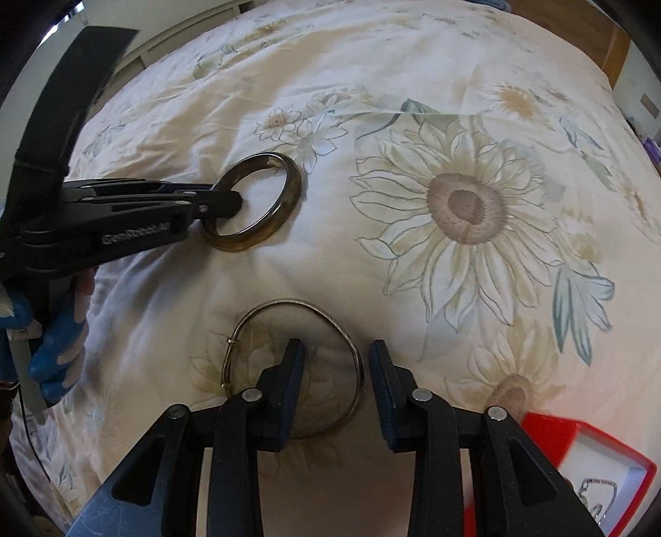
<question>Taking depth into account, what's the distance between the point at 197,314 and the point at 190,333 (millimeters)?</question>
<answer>That's roughly 12 millimeters.</answer>
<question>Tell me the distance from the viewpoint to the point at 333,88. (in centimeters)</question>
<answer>It's about 17.8 centimeters away.</answer>
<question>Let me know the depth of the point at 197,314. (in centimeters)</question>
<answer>Depth: 12.6 centimeters.</answer>
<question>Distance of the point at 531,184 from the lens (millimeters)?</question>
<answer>Somewhere near 127 millimeters.</answer>
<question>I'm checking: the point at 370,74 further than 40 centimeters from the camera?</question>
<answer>No.</answer>
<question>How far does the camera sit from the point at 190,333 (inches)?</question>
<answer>The camera is 4.8 inches from the point at 190,333.</answer>
